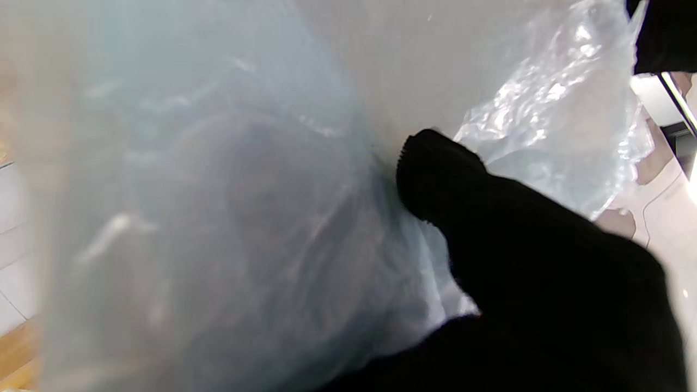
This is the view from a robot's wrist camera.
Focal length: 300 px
Operator: Which one is closer to the lens, pixel 24,267 or pixel 624,209, in this image? Reply in plain English.
Robot: Weighing pixel 24,267 against pixel 624,209 for camera distance, the nearer is pixel 24,267.
Operator: In this picture, how far from the camera is pixel 27,251 in cm? Reply in plain English.
Robot: The camera is separated from pixel 27,251 by 26.6 cm.
Operator: Where along the depth axis is pixel 681,291, counting from the camera in cm? Reply in plain English.
Robot: The depth of pixel 681,291 is 62.4 cm.
Operator: Depth of pixel 375,33 from the viewer in cm? Reply in plain English.
Robot: Pixel 375,33 lies at roughly 12.8 cm from the camera.
